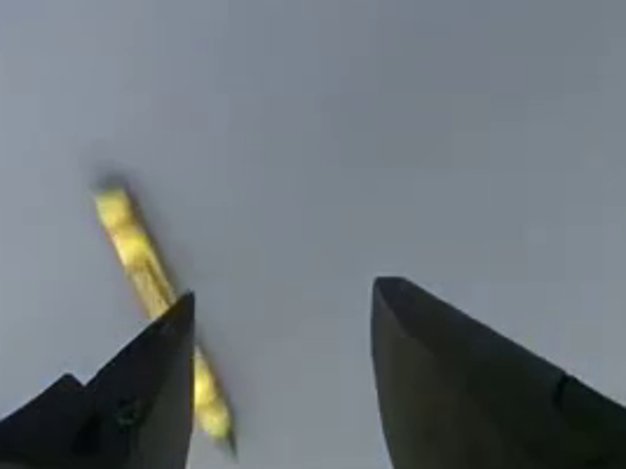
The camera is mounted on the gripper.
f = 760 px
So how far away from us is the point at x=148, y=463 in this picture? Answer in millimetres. 68 millimetres
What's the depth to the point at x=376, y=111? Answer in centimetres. 17.6 centimetres
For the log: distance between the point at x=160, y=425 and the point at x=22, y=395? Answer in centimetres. 17.8 centimetres
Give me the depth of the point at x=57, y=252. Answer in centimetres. 20.2 centimetres
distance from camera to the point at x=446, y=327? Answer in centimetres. 9.4 centimetres
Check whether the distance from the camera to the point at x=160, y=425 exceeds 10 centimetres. No
